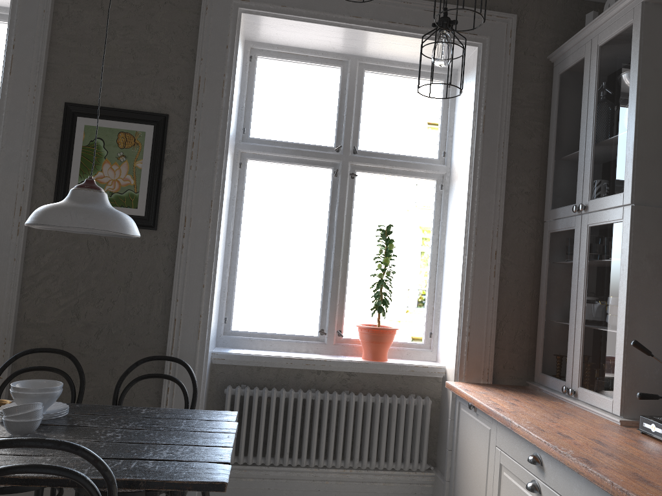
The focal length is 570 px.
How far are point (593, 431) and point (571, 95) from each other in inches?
70.2

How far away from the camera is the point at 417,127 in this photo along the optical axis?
24.1ft

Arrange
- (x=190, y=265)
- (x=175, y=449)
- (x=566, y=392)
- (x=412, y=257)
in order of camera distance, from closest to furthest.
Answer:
(x=175, y=449) → (x=566, y=392) → (x=190, y=265) → (x=412, y=257)

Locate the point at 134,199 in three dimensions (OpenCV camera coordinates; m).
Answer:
(-1.15, -0.25, 2.99)

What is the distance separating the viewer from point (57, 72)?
2.97 metres

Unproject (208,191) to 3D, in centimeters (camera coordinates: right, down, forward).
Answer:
(-78, -30, 302)

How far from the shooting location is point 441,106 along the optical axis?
12.1 ft

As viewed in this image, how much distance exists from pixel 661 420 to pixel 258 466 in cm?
205

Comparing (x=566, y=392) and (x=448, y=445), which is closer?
(x=566, y=392)

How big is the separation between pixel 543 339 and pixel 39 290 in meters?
2.66

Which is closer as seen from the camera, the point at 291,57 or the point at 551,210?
the point at 551,210

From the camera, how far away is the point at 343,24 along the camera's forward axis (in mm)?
3190

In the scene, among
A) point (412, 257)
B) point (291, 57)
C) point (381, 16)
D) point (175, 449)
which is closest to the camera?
point (175, 449)

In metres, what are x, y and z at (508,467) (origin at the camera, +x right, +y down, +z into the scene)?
(0.64, 0.92, 2.38)

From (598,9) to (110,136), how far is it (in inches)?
114

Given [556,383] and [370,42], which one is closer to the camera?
[556,383]

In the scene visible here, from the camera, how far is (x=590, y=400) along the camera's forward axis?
2625 millimetres

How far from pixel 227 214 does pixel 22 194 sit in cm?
105

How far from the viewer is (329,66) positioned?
359 cm

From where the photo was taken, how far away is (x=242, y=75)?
11.4 feet

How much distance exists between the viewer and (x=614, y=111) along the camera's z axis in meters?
2.67

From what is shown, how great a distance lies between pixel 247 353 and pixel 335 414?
1.95 feet

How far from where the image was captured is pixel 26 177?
9.49 ft
